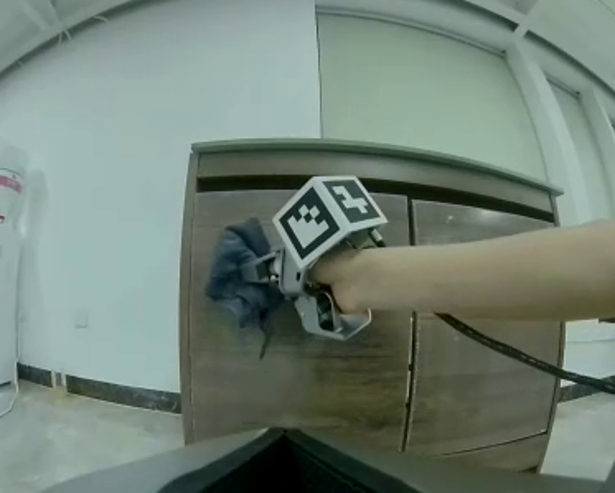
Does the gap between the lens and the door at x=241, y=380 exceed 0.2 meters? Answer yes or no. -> Yes
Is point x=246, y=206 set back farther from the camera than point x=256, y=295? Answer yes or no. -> Yes
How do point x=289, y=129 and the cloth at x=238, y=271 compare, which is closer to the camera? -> The cloth at x=238, y=271.
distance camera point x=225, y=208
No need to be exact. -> The depth is 0.40 meters.
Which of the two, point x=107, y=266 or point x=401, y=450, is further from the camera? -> Point x=107, y=266 is further away.
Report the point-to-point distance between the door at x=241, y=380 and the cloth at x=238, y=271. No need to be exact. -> They're about 0.17 meters apart.
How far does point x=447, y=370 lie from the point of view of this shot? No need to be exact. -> Somewhere near 0.36 meters.
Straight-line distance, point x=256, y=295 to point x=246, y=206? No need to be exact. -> Somewhere around 0.16 meters.
